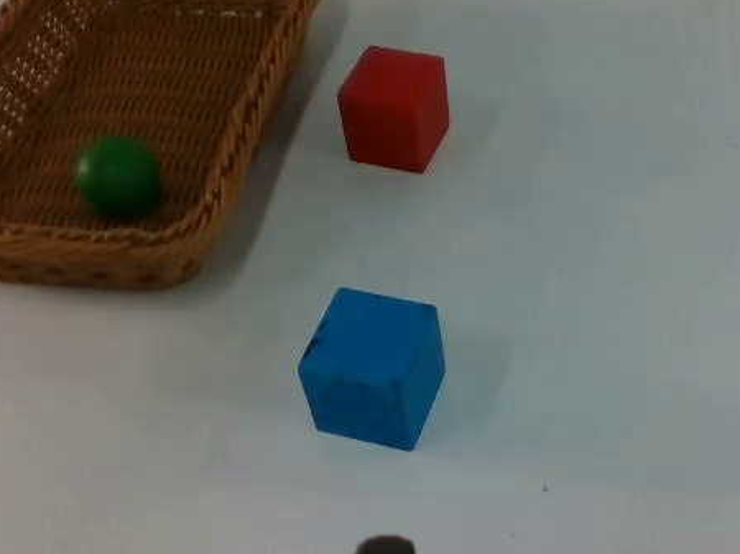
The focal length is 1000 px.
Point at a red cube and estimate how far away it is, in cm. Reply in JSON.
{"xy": [393, 109], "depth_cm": 55.0}
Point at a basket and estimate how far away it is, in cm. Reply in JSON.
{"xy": [250, 110], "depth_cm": 53.4}
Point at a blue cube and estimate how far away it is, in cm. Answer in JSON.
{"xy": [372, 369], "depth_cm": 42.7}
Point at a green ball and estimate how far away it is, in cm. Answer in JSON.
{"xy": [119, 175], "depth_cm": 53.2}
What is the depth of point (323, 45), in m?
0.671
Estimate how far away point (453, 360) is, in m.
0.491
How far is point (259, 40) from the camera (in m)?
0.662
